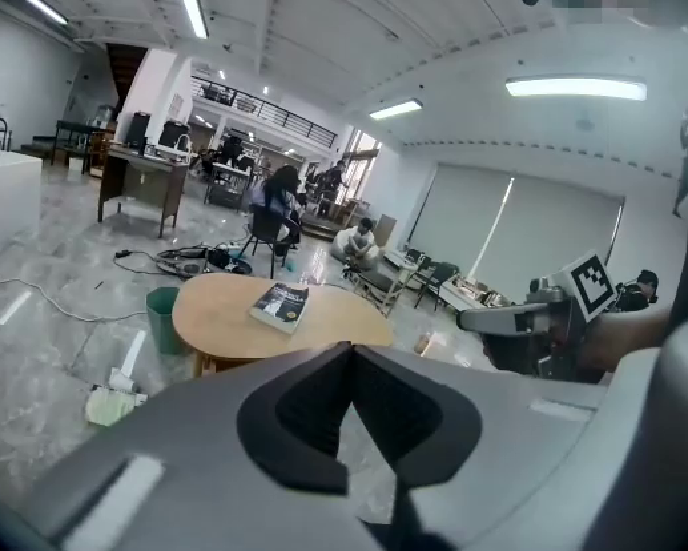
Question: distance the spot at (217, 197) and the spot at (532, 232)
In centimetres, please.
Answer: approx. 559 cm

Question: What is the distance between the spot at (486, 169) and the spot at (374, 107), measured point to point? In centimetres, please.
Answer: approx. 246 cm

Question: How far from the camera would you say the spot at (532, 232) is? In centimetres, please.
Answer: approx. 234 cm

Question: Depth to the spot at (217, 197), please. In centimetres, please.
Answer: approx. 342 cm

Question: Estimate, in the real 3D scene, the distance from the spot at (346, 111) to the spot at (237, 196). In centimetres, please.
Answer: approx. 291 cm

